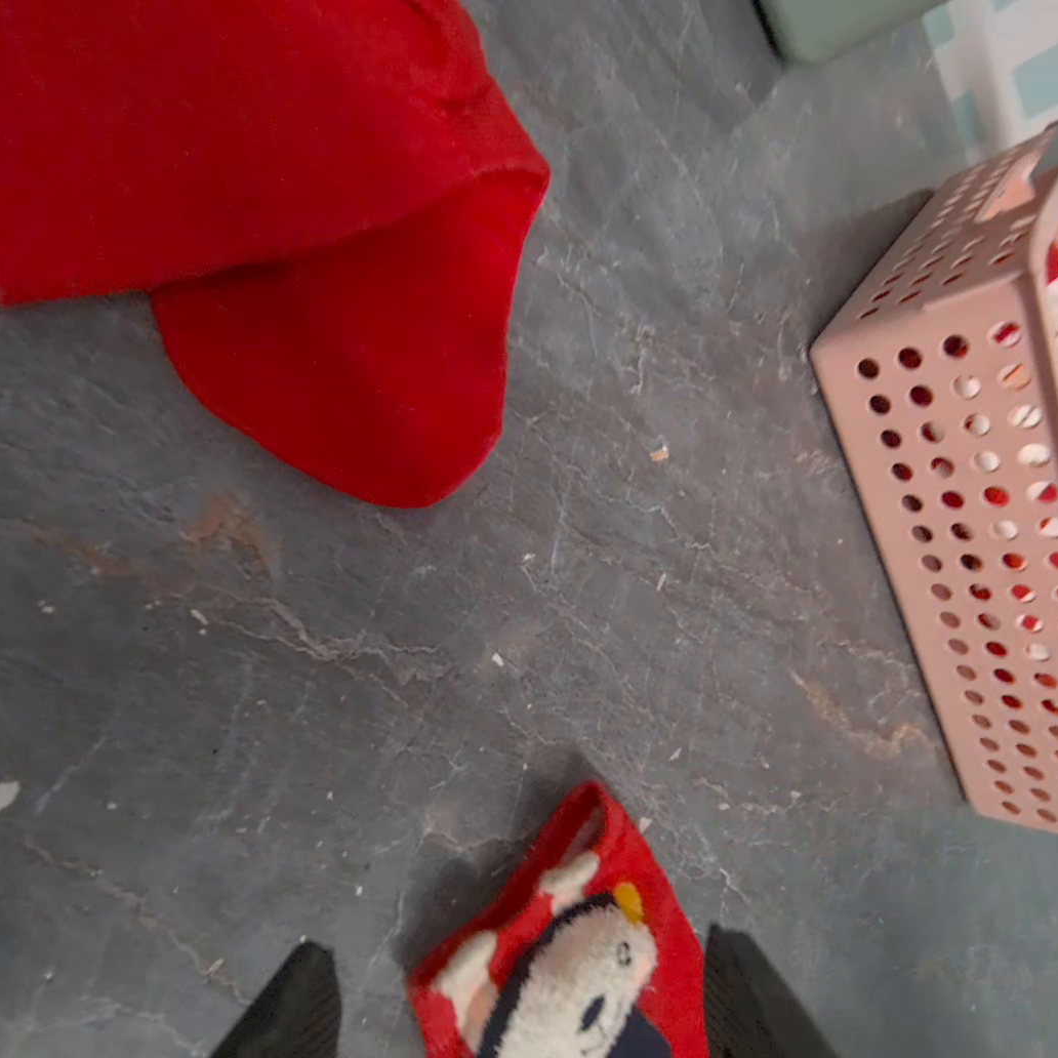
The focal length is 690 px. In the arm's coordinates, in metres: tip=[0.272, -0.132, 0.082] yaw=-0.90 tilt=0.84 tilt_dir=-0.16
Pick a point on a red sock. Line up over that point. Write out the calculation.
Red sock: at (557, 1002)
Going straight down, the gripper lands at: (310, 861)
Error right in the image ≈ 0.053 m
Error up in the image ≈ -0.037 m
Image right, in the arm's axes = (cos(yaw), sin(yaw)) = (cos(-0.90), sin(-0.90)) = (0.622, -0.783)
Image up, in the arm's axes = (-sin(yaw), cos(yaw)) = (0.783, 0.622)
Move = error right · image right + error up · image up = 0.053 · (0.622, -0.783) + (-0.037) · (0.783, 0.622) = (0.004, -0.065) m
Target = tip + move = (0.272, -0.132) + (0.004, -0.065) = (0.276, -0.197) m
Length of the move = √(0.004² + (-0.065)²) = 0.065 m
Lined up before the move (within 0.02 m)? 0.065 ≥ 0.02, so no
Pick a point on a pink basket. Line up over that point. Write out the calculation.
Pink basket: at (1009, 527)
Going straight down, the gripper lands at: (310, 861)
Error right in the image ≈ 0.256 m
Error up in the image ≈ 0.084 m
Image right, in the arm's axes = (cos(yaw), sin(yaw)) = (cos(-0.90), sin(-0.90)) = (0.622, -0.783)
Image up, in the arm's axes = (-sin(yaw), cos(yaw)) = (0.783, 0.622)
Move = error right · image right + error up · image up = 0.256 · (0.622, -0.783) + 0.084 · (0.783, 0.622) = (0.225, -0.148) m
Target = tip + move = (0.272, -0.132) + (0.225, -0.148) = (0.497, -0.280) m
Length of the move = √(0.225² + (-0.148)²) = 0.269 m
Lined up before the move (within 0.02 m)? 0.269 ≥ 0.02, so no
